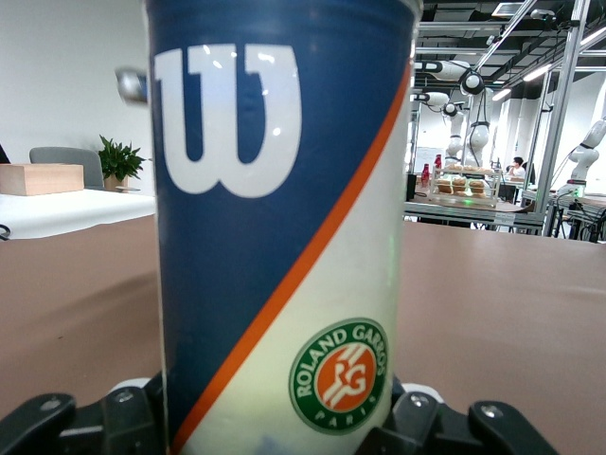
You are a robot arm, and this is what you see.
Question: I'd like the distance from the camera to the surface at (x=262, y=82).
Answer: around 7.0 cm

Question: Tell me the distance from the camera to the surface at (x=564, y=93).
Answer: around 152.8 cm

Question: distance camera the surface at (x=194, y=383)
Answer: around 8.5 cm

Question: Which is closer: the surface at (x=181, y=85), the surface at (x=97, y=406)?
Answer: the surface at (x=181, y=85)

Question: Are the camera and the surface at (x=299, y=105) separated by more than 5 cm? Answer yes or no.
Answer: yes

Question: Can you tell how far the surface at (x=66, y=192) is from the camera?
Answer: around 127.4 cm

